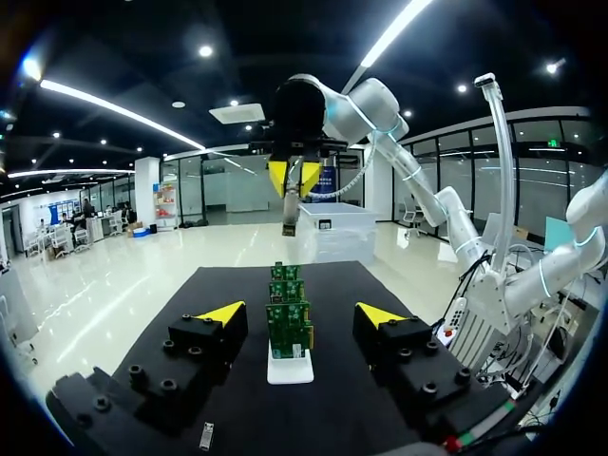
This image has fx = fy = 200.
The module has a width of 6 centimeters.
